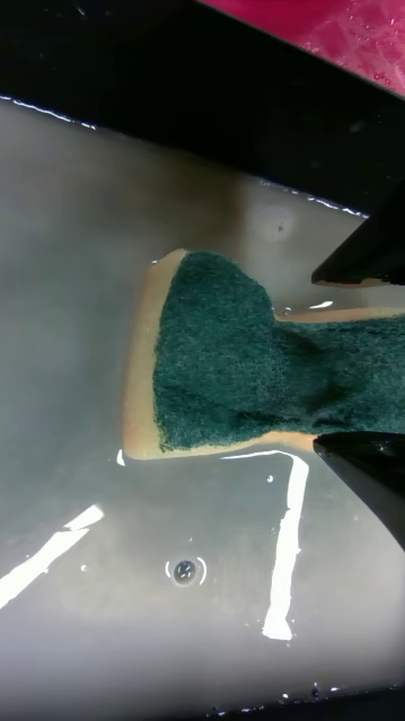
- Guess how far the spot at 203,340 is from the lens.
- 3.3 in
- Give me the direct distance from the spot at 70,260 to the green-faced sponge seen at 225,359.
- 2.2 in
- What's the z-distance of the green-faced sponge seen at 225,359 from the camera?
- 3.3 in
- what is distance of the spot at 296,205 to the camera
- 5.0 in
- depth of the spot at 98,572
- 4.1 in
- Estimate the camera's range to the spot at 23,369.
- 3.9 in
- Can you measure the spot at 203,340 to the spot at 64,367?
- 1.7 in
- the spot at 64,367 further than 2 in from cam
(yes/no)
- yes
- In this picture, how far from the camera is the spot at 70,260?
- 4.1 in
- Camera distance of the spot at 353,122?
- 3.9 in
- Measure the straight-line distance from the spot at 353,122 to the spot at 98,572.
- 5.7 in
